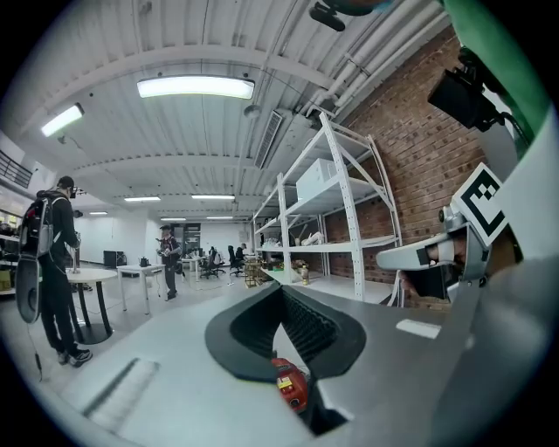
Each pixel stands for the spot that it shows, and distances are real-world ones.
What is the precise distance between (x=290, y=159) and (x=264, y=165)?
22.98 inches

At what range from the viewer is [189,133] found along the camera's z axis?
1.68 metres

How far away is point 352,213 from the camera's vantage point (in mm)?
657

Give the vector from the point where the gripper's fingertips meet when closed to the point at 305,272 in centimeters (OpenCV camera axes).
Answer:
(26.4, 46.5, 119.9)

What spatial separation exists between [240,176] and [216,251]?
2946mm

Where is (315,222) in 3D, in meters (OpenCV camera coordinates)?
(0.560, -0.013, 1.972)

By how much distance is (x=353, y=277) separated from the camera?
1.35 meters

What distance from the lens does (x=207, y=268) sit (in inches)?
172.58

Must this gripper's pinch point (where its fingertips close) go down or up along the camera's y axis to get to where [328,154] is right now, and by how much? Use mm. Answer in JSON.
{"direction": "up", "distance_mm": 708}

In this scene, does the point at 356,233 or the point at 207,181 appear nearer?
the point at 356,233

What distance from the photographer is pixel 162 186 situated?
305.2 centimetres

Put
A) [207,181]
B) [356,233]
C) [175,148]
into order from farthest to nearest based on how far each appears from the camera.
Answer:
1. [207,181]
2. [175,148]
3. [356,233]

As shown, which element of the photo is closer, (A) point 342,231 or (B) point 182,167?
(A) point 342,231

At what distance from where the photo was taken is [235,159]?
249.8 centimetres

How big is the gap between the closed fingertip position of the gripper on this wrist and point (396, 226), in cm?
118.7

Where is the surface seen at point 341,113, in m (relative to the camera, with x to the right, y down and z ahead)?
(0.798, -1.419, 1.316)

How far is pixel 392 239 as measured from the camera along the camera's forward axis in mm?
782

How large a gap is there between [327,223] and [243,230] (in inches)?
172.17

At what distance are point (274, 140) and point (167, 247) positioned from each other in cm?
304.2

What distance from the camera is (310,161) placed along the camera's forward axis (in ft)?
4.06

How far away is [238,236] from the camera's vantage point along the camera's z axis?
213.31 inches

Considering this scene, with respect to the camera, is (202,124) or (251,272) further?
(251,272)

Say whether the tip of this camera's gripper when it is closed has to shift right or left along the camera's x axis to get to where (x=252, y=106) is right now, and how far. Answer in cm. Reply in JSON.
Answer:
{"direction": "left", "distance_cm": 28.7}

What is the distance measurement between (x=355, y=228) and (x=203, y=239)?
5623 mm

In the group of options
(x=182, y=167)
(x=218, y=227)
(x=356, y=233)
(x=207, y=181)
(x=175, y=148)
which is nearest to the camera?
(x=356, y=233)

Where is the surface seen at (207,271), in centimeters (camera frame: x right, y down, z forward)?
(-284.4, 191.6, 471.9)

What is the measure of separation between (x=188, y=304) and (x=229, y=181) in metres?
3.13
